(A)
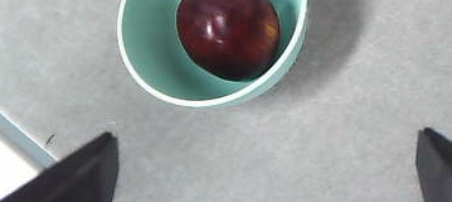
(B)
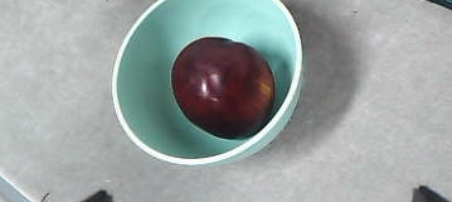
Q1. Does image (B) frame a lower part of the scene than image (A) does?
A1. no

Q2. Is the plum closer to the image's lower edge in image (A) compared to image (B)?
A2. no

